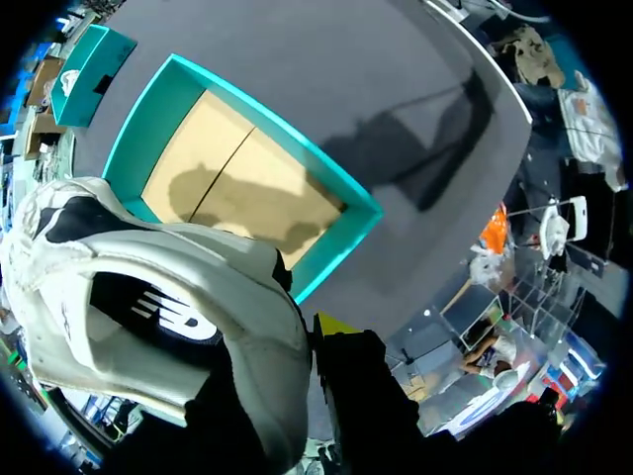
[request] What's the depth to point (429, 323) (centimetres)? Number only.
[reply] 135.4
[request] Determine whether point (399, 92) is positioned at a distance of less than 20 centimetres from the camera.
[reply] No
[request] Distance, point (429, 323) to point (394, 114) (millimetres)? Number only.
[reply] 1592
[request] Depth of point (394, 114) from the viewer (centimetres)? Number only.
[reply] 31.3
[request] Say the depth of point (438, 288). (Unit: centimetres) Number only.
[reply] 40.2
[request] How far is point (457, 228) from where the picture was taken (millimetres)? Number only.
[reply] 366
